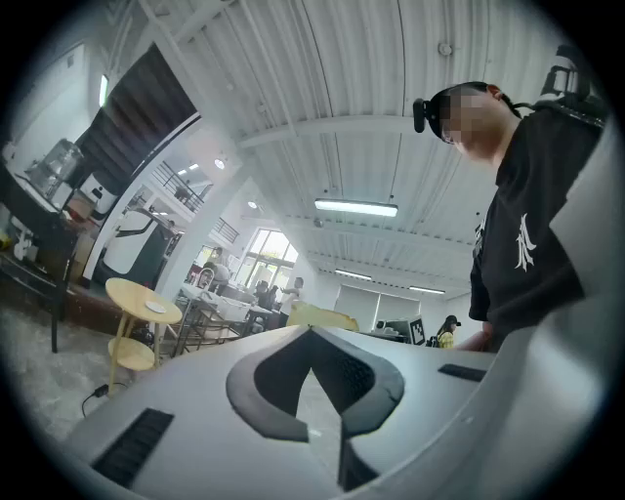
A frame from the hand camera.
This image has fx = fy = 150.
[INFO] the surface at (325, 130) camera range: 1.3m
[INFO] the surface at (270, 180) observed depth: 2.4m
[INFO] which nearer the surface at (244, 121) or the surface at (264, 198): the surface at (244, 121)
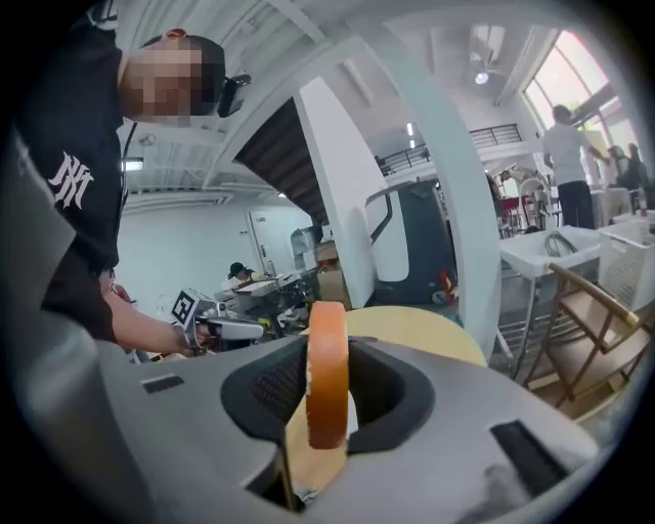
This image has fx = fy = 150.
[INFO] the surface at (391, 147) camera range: 5.1m
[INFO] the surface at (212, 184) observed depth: 2.2m
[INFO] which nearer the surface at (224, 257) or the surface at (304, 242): the surface at (304, 242)
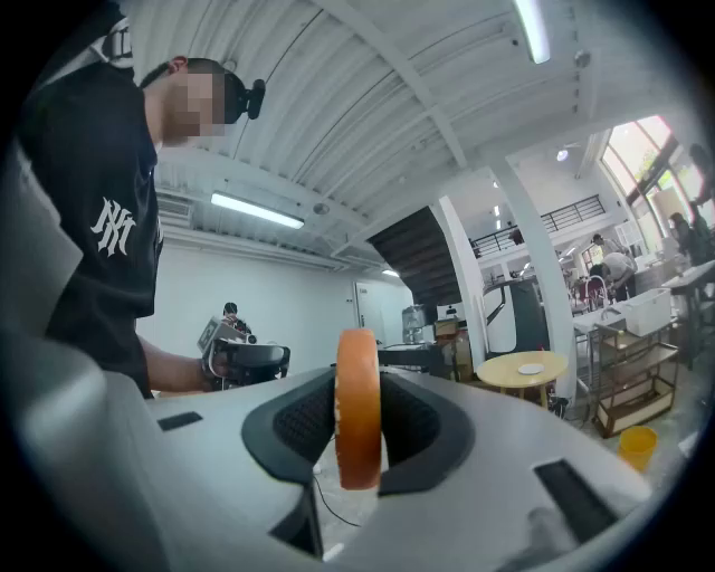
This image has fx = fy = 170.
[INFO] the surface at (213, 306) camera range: 2.2m
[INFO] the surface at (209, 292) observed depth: 2.2m
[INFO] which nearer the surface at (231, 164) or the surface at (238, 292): the surface at (231, 164)
